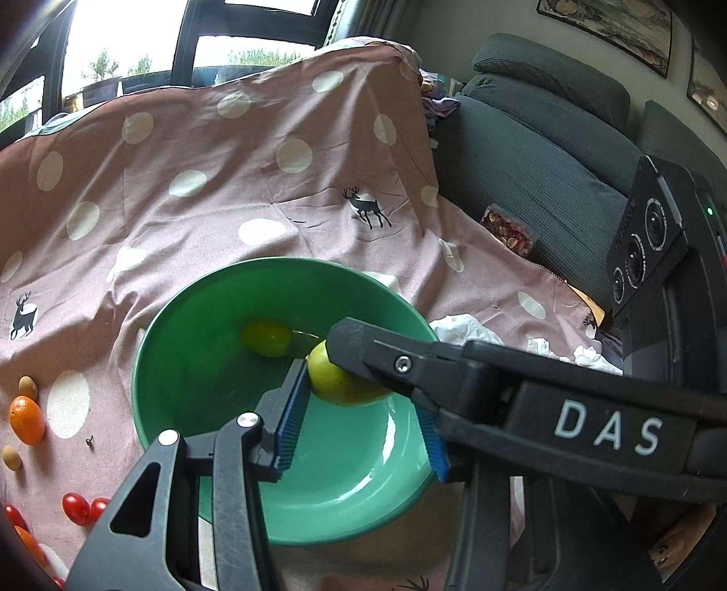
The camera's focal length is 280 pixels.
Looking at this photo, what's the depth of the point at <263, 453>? Around 6.9 centimetres.
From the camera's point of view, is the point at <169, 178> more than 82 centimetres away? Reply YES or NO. NO
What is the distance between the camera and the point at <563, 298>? I'd estimate 45.4 centimetres.
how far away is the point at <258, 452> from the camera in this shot Depth: 6.9 centimetres.
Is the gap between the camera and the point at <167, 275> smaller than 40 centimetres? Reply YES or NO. YES
